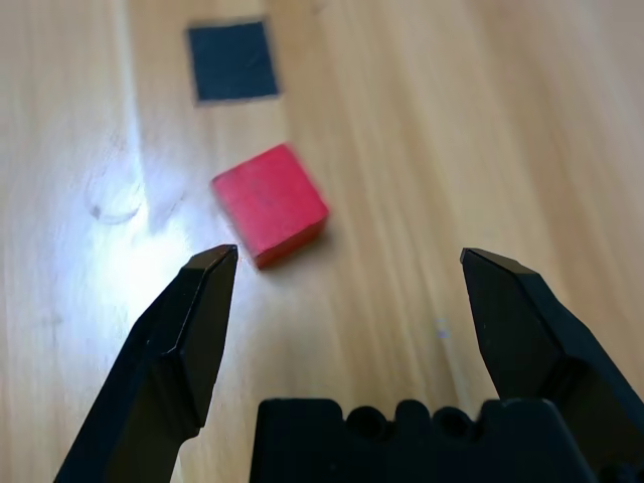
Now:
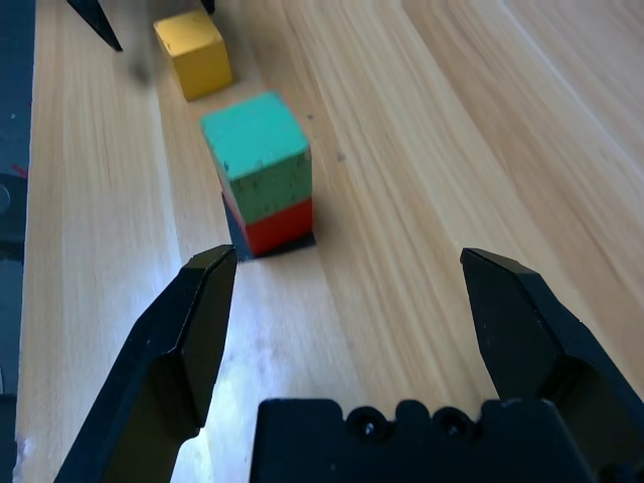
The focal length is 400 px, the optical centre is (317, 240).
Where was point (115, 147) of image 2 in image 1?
out of view
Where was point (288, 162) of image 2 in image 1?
moved
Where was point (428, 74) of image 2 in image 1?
out of view
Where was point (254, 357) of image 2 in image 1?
[205, 201]
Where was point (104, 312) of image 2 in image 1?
[43, 139]
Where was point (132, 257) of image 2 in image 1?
[75, 84]
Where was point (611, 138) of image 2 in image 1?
[599, 30]
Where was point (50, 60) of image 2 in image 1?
out of view
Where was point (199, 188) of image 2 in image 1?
[156, 19]
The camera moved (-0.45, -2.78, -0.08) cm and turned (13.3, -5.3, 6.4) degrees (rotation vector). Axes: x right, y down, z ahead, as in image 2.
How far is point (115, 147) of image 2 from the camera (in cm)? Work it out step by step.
Same point in image 1: out of view, so can't triangulate
Estimated depth ≈ 28.2 cm
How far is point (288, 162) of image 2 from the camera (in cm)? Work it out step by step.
Same point in image 1: it moved, so can't triangulate
Estimated depth ≈ 18.4 cm
